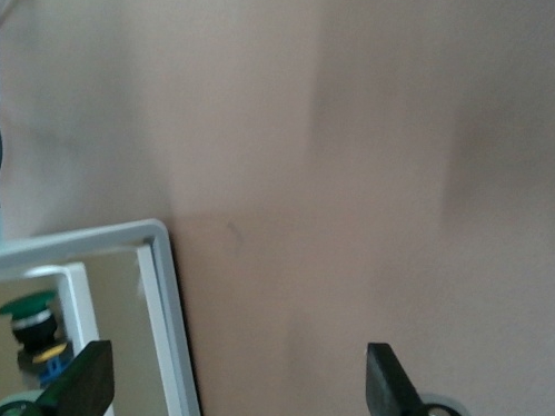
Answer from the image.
Operator: How far does the camera sit from point 108,83, in millimeters? Reply in plain English.
Robot: Roughly 403 millimeters from the viewpoint.
Operator: How far does the camera sit from point 454,308, in millimeters? Reply in plain English.
Robot: Roughly 215 millimeters from the viewpoint.
Operator: How far does the camera sit from point 330,39, in millimeters? Reply in plain English.
Robot: Roughly 240 millimeters from the viewpoint.
Operator: How far does the camera sit from point 535,211, in millimeters? Reply in plain English.
Robot: Roughly 186 millimeters from the viewpoint.
Operator: How far does the camera sit from point 390,67, in millimeters? Reply in plain English.
Robot: Roughly 219 millimeters from the viewpoint.
Operator: How far does the camera sit from point 219,147, in millimeters? Reply in plain English.
Robot: Roughly 313 millimeters from the viewpoint.
